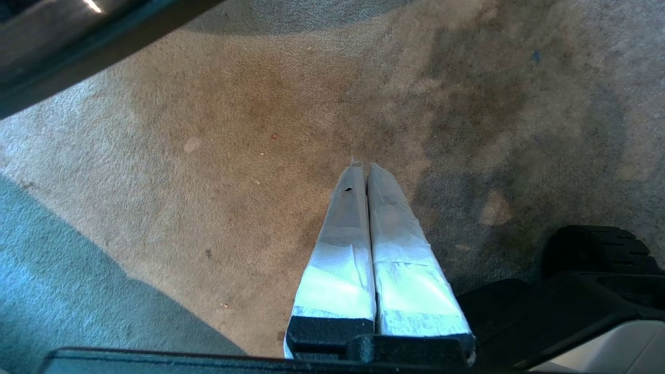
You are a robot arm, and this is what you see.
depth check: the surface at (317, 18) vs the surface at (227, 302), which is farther the surface at (227, 302)
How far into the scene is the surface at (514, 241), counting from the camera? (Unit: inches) 19.6in
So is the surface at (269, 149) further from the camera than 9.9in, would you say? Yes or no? yes
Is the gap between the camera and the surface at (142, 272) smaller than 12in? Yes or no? no
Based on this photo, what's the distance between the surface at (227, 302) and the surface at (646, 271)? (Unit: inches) 21.7in
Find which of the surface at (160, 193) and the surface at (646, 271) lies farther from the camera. the surface at (160, 193)
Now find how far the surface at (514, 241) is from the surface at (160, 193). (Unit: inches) 20.9in
